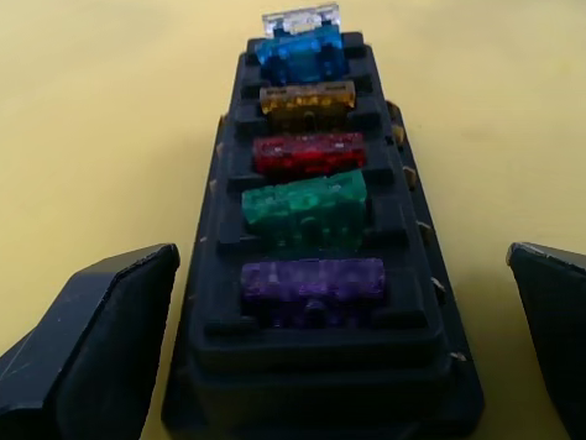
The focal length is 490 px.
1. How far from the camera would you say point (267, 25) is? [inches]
5.2
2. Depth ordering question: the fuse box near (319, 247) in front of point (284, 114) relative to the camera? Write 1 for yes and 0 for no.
1
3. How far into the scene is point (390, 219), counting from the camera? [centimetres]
8.6
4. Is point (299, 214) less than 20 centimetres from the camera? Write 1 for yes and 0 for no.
1
